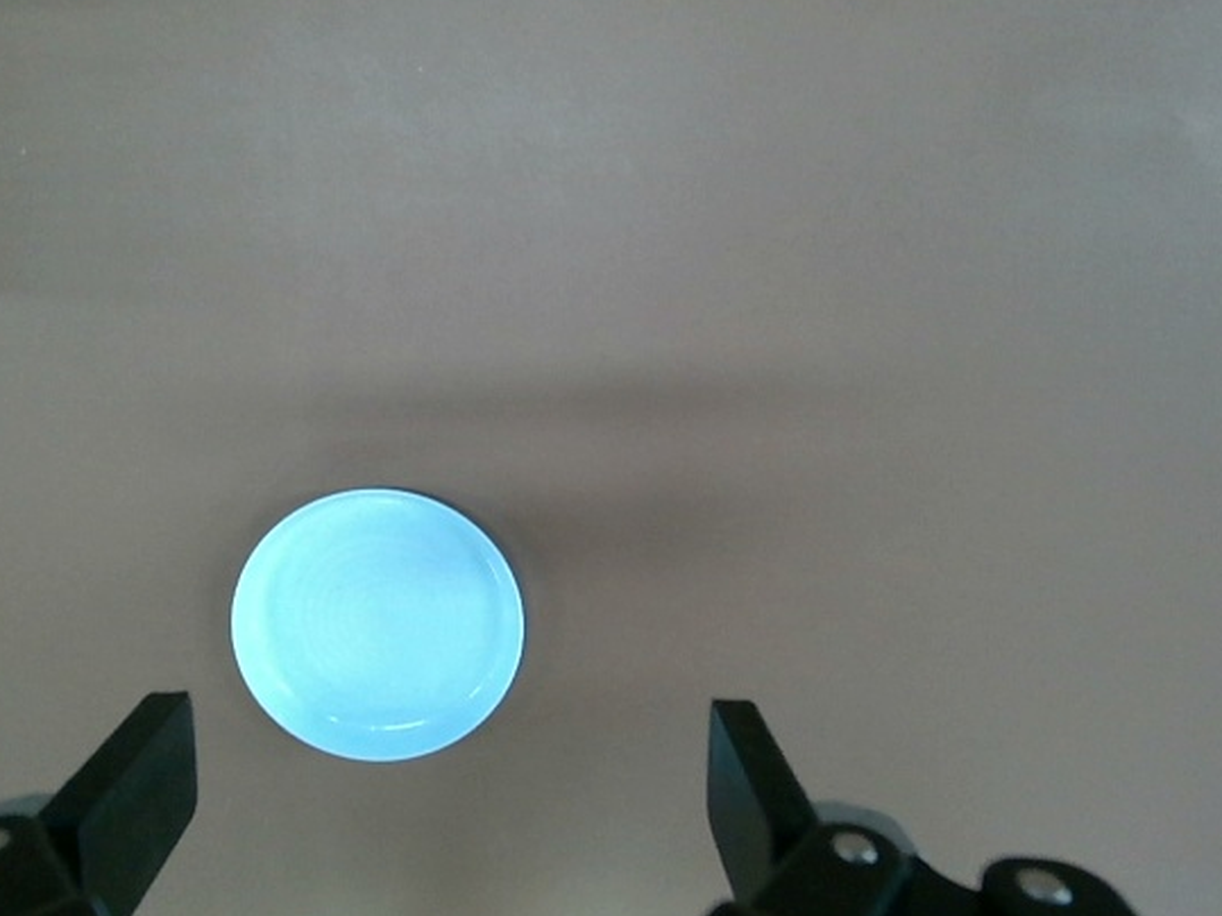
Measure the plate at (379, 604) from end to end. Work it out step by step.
True size ≈ 18.6 cm
Opposite edges: (232, 624), (522, 624)
Size in the image = 522 - 232 = 290 px
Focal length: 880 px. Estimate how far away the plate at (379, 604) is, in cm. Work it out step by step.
Depth = focal length · true size / size in the image = 880 · 18.6 / 290 = 56.4 cm
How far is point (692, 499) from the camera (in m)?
0.570
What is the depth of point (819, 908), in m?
0.095
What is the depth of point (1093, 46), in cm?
52.8
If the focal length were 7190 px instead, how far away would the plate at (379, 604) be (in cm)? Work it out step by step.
Depth = focal length · true size / size in the image = 7190 · 18.6 / 290 = 461.2 cm
